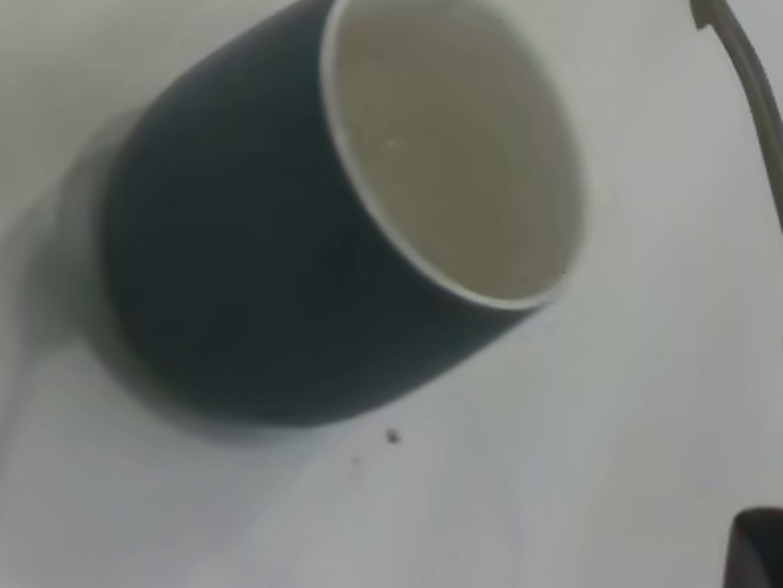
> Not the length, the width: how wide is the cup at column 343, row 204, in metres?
0.115 m
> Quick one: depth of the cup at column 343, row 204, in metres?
0.231 m
